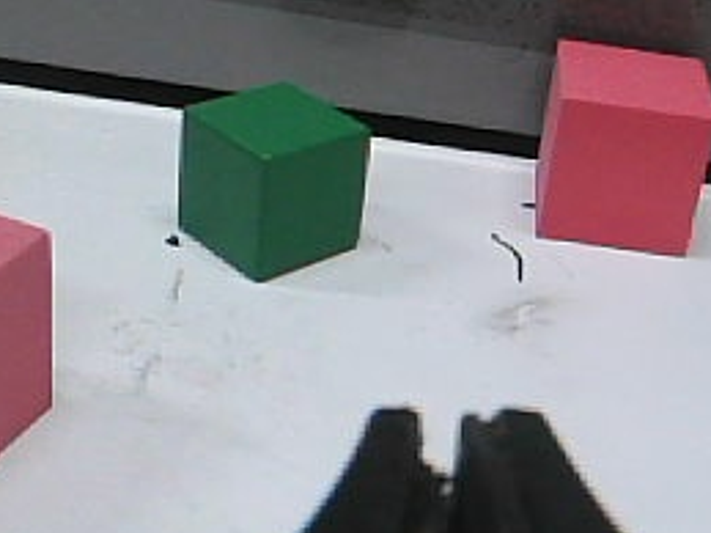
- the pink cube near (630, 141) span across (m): 0.065
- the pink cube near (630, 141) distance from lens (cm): 50.2
